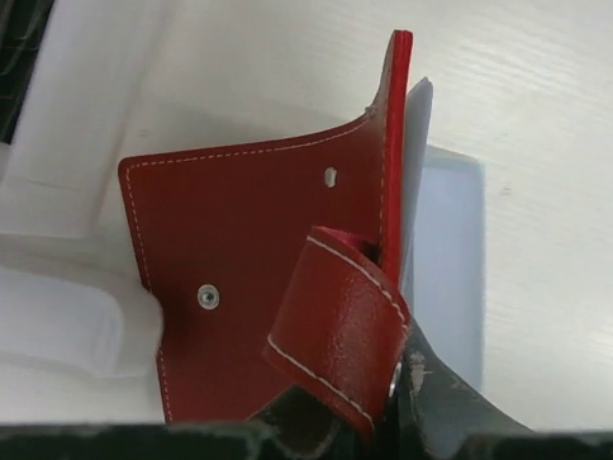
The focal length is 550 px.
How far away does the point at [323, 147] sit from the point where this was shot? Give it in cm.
17.6
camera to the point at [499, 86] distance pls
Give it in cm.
20.5
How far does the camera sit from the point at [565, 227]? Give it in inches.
8.5
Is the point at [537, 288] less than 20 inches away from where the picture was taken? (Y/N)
Y
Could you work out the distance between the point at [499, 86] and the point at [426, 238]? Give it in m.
0.065
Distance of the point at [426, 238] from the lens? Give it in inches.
8.4
